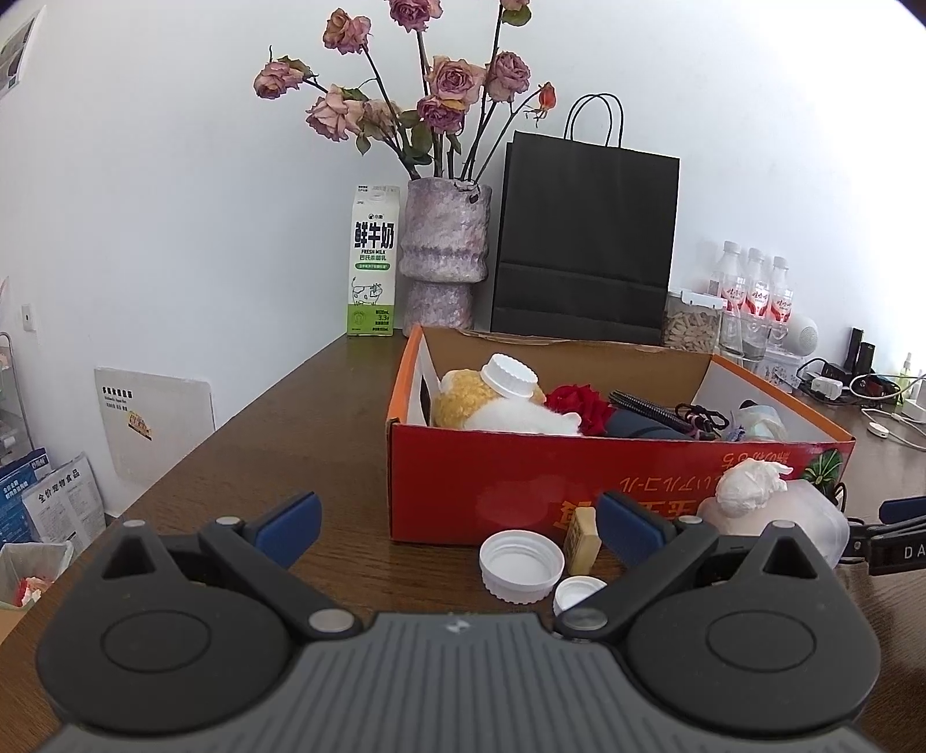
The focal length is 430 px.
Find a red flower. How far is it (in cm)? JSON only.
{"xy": [570, 398], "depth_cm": 31.1}
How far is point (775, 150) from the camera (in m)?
0.568
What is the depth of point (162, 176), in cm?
67.4
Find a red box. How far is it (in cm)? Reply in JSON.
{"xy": [458, 487], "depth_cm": 20.7}
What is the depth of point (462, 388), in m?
0.300
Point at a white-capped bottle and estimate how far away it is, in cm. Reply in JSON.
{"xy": [782, 296], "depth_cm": 62.3}
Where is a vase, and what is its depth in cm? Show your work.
Location: (445, 228)
Edges: (401, 254), (485, 259)
Size in the image = sqrt((485 - 401)^2 + (259 - 254)^2) = 84 px
Real size: about 12.2 cm
Distance from the camera = focal length * real size / size in the image = 430 * 12.2 / 84 = 62.5 cm
